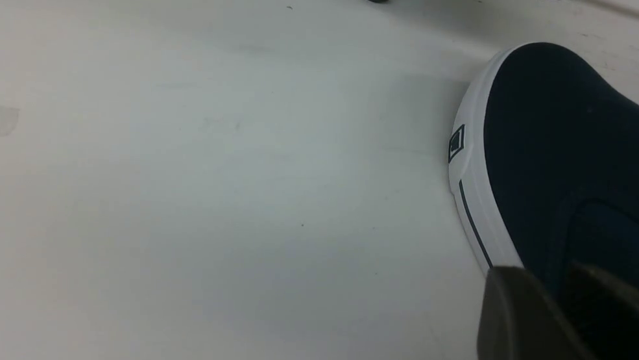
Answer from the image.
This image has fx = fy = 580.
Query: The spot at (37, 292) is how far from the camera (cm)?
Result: 20.7 cm or so.
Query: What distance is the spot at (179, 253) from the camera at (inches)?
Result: About 9.0 in.
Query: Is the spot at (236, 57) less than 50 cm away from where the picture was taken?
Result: yes
